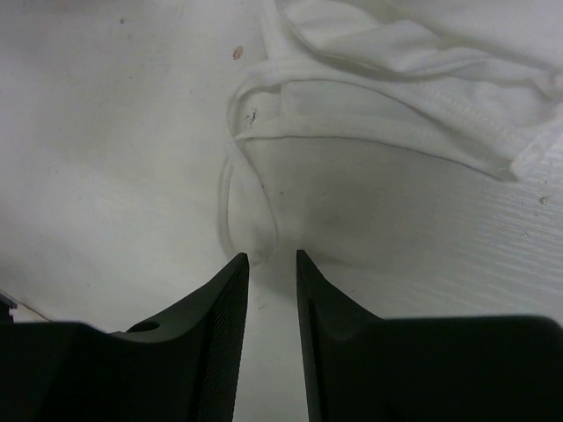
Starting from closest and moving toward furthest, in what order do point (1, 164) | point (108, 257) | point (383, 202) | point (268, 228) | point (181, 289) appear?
1. point (383, 202)
2. point (268, 228)
3. point (181, 289)
4. point (108, 257)
5. point (1, 164)

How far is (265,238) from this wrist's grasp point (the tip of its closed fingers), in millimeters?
13

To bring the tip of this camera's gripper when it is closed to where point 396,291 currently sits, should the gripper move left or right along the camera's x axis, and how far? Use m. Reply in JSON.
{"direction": "right", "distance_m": 0.050}

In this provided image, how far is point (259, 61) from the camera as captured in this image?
5.50 inches

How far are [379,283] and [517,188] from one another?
0.059 meters

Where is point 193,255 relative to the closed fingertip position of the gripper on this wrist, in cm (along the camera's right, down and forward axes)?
(-4.2, 0.2, 3.3)

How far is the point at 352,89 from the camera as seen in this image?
125 millimetres

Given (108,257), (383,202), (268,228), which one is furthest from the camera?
(108,257)

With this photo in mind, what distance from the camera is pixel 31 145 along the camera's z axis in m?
0.227

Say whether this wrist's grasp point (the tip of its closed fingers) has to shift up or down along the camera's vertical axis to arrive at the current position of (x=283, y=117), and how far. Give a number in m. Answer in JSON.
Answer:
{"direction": "up", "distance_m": 0.058}

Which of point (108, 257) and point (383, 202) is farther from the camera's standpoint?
point (108, 257)

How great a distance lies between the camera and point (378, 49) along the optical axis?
0.114m

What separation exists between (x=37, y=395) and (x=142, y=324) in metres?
0.048

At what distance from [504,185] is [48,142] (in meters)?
0.248

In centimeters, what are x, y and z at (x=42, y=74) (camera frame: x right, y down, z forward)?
(-14.4, -8.4, 20.5)

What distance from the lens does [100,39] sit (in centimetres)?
17.7

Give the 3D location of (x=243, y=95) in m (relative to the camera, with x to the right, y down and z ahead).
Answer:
(-0.017, -0.050, 0.147)

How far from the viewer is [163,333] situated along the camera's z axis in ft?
0.221

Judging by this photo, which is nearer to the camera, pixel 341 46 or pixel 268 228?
pixel 341 46

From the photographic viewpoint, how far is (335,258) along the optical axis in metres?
0.145

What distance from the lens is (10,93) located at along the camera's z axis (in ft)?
0.736

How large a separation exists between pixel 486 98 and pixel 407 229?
1.96 inches

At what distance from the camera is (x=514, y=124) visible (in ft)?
0.347

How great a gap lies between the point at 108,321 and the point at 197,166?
0.140 metres

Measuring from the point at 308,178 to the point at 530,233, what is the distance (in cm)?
7.9

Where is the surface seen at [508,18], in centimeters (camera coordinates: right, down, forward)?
(6.4, -5.5, 9.6)

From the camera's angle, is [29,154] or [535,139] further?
[29,154]
